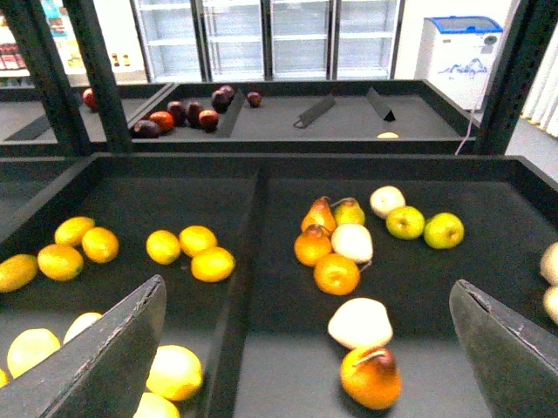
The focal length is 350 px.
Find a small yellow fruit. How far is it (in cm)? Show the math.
Pixel: (18, 270)
Edges: (19, 254), (19, 287)
Apparent span = 287 - 254 = 33 px
Physical span ~ 6.6 cm
Distance from the camera = focal length * physical span / apparent span = 350 * 6.6 / 33 = 70.0 cm
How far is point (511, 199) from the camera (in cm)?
84.8
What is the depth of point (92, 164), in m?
0.95
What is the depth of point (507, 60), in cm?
81.3
